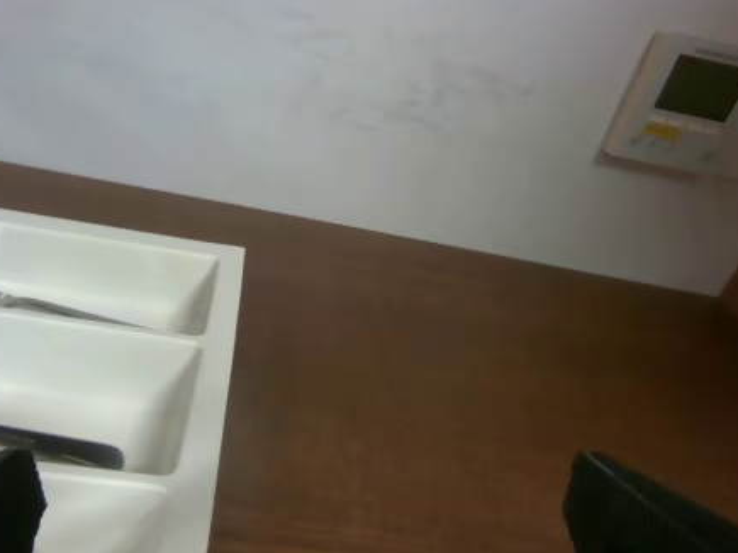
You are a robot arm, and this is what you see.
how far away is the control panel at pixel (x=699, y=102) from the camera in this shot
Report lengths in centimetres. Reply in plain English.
I'd estimate 60.2 centimeters.
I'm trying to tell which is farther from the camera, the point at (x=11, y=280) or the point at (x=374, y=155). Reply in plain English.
the point at (x=374, y=155)
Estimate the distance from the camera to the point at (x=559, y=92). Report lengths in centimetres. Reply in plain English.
I'd estimate 58.7 centimeters.
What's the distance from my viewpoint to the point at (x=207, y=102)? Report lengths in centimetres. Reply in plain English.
About 54.9 centimeters from the camera.
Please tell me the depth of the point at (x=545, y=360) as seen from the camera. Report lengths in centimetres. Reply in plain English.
Somewhere near 49.1 centimeters.
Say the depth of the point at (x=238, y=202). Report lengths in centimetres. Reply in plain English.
60.6 centimeters.
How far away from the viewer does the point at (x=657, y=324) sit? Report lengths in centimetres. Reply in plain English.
62.1 centimeters, roughly.
